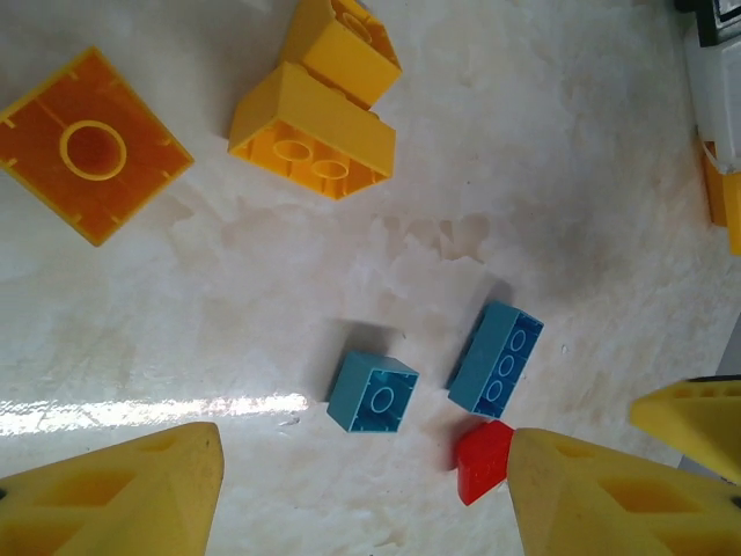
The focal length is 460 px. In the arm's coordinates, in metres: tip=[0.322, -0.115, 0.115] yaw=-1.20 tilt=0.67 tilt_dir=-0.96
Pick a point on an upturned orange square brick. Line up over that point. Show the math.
Upturned orange square brick: at (93, 156)
Spot straight below the gripper: (201, 308)
Offset right in the image ≈ -0.033 m
Offset up in the image ≈ 0.057 m
Image right, in the arm's axes = (cos(yaw), sin(yaw)) = (cos(-1.20), sin(-1.20)) = (0.362, -0.932)
Image up, in the arm's axes = (-sin(yaw), cos(yaw)) = (0.932, 0.362)
Move = offset right × image right + offset up × image up = -0.033 × (0.362, -0.932) + 0.057 × (0.932, 0.362) = (0.041, 0.051) m
Target = tip + move = (0.322, -0.115) + (0.041, 0.051) = (0.363, -0.064) m
Distance to move = √(0.041² + 0.051²) = 0.065 m
Lined up before the move (within 0.02 m)? 0.065 ≥ 0.02, so no
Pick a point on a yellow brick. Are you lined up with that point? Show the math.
Yellow brick: at (315, 139)
Spot straight below the gripper: (201, 308)
Offset right in the image ≈ 0.028 m
Offset up in the image ≈ 0.060 m
Image right, in the arm's axes = (cos(yaw), sin(yaw)) = (cos(-1.20), sin(-1.20)) = (0.362, -0.932)
Image up, in the arm's axes = (-sin(yaw), cos(yaw)) = (0.932, 0.362)
Move = offset right × image right + offset up × image up = 0.028 × (0.362, -0.932) + 0.060 × (0.932, 0.362) = (0.066, -0.004) m
Target = tip + move = (0.322, -0.115) + (0.066, -0.004) = (0.388, -0.119) m
Distance to move = √(0.066² + (-0.004)²) = 0.066 m
Lined up (within 0.02 m)? 0.066 ≥ 0.02, so no
